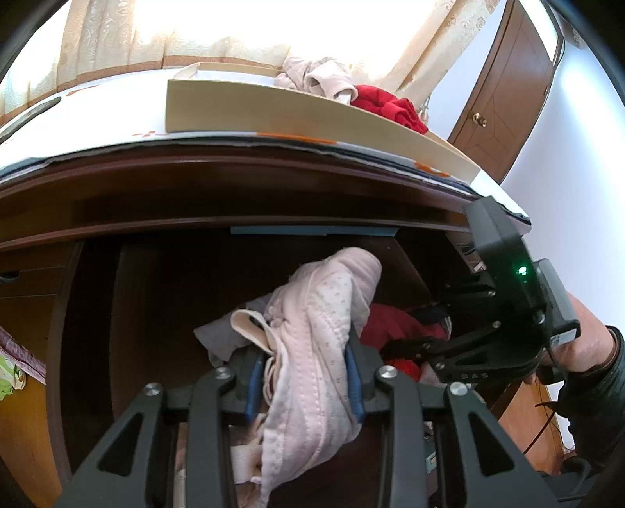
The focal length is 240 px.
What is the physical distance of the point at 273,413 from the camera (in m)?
0.071

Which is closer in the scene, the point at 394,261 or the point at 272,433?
the point at 272,433

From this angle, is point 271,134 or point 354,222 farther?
point 354,222

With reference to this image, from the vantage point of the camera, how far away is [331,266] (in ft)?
0.386

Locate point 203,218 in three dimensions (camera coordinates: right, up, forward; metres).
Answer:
(-0.057, 0.027, 0.124)

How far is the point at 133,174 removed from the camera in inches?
3.15

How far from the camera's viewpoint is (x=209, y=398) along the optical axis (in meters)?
0.061

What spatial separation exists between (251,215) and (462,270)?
25.9 centimetres

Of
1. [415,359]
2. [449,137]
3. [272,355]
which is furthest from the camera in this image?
[449,137]

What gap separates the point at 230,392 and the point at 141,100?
0.210 metres

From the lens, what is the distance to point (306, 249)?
279mm

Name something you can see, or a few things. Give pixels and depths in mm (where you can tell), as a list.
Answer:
- red garment [390,107]: 215 mm
- open drawer [164,296]: 186 mm
- pinkish garment [320,78]: 190 mm
- desk [97,113]

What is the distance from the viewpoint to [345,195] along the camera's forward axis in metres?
0.141

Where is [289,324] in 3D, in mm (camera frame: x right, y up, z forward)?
(-7, -24, 97)

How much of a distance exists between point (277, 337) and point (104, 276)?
0.164 meters

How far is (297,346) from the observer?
0.091 meters

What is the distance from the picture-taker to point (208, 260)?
0.224 m

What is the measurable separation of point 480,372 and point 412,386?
0.114 meters
